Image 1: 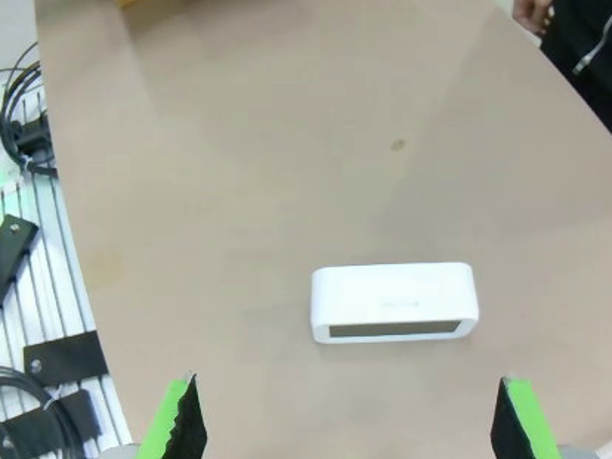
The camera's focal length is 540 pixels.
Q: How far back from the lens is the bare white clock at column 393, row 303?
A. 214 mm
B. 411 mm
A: B
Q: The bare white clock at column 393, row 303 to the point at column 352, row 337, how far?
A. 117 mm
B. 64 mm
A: B
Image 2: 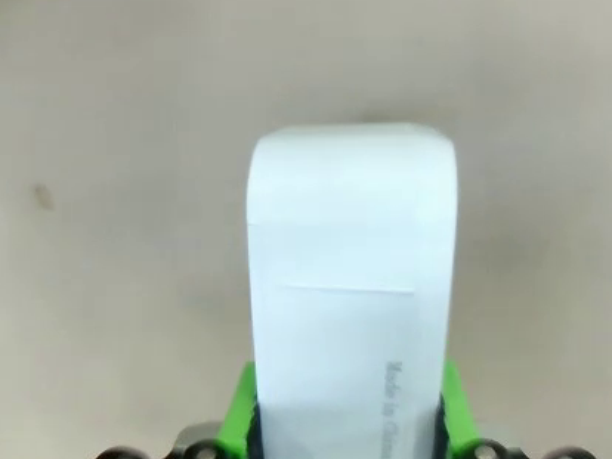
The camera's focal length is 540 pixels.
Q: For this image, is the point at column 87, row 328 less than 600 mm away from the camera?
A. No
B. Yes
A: B
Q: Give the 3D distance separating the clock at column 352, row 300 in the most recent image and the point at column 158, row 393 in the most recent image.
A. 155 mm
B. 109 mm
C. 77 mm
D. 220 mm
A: D
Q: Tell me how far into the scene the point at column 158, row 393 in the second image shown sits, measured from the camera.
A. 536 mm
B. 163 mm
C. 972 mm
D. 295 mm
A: D
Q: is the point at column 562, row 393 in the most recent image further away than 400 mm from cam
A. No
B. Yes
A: A
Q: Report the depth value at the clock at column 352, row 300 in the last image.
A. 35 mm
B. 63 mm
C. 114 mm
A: C
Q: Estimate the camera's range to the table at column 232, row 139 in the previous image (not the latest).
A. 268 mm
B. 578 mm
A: B
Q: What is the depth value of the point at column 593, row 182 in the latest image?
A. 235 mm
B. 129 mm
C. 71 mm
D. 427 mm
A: A
